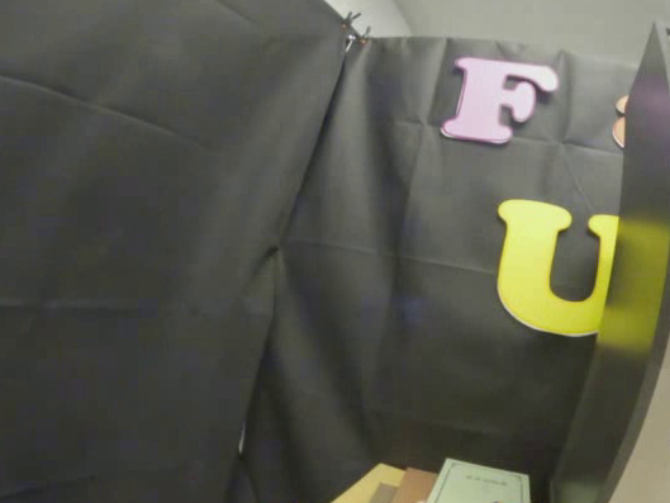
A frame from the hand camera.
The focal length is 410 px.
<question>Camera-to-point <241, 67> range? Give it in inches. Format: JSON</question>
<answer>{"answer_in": 35.0}</answer>
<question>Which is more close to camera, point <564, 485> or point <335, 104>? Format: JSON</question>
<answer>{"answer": "point <564, 485>"}</answer>
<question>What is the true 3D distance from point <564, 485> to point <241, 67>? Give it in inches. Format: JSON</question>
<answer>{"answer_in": 46.5}</answer>
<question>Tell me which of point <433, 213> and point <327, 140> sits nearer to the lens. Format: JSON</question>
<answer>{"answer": "point <433, 213>"}</answer>
